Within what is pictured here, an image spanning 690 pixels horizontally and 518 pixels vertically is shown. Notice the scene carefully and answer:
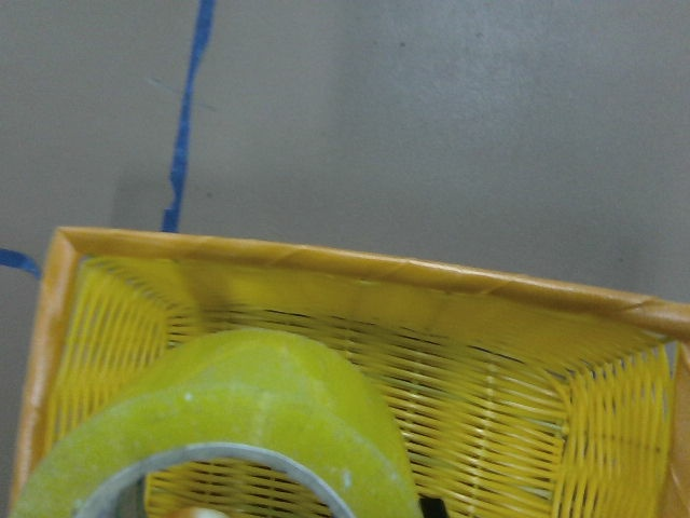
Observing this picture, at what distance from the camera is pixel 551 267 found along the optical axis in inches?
10.48

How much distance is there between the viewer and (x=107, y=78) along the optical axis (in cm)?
30.1

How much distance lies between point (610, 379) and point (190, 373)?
0.197m

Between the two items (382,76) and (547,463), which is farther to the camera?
(382,76)

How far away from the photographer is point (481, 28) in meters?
0.274

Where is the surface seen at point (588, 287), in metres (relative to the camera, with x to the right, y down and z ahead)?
(0.095, 0.012, 0.196)

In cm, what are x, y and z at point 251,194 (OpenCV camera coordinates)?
(-5.5, -3.6, 28.8)

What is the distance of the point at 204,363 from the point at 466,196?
19.6 centimetres

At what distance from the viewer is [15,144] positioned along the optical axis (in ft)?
1.008

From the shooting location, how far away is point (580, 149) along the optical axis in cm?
26.6

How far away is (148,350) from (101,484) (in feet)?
0.598

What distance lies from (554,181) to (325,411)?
0.214 metres

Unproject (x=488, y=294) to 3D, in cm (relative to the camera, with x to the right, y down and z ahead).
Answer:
(5.8, 1.5, 20.3)

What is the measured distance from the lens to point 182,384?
0.104 m

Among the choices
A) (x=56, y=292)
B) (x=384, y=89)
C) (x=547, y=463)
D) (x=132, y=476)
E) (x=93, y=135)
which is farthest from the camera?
(x=93, y=135)

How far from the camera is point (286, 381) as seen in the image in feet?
0.351

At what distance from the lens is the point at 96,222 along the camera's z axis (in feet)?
0.982

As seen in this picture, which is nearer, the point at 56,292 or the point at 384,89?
the point at 56,292

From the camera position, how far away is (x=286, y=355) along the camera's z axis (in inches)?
4.66

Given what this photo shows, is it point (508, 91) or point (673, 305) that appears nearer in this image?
point (673, 305)

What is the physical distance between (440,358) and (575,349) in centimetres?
6.5

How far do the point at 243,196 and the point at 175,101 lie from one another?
71 millimetres

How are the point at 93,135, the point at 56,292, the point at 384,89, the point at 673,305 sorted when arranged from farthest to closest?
1. the point at 93,135
2. the point at 384,89
3. the point at 56,292
4. the point at 673,305
